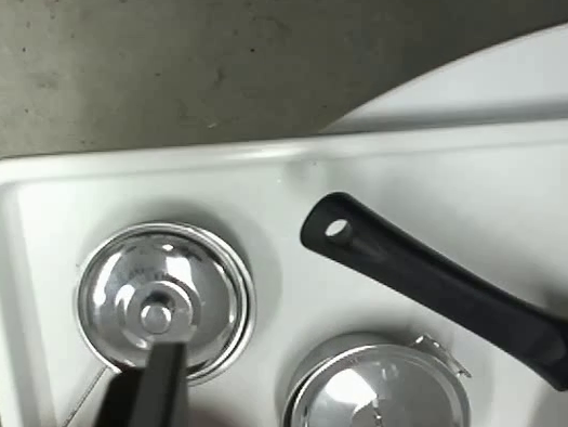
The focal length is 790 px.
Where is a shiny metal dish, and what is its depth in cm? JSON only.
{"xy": [375, 419], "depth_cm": 44.2}
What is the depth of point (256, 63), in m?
1.151
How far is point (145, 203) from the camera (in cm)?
43.6
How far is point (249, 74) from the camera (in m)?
1.157
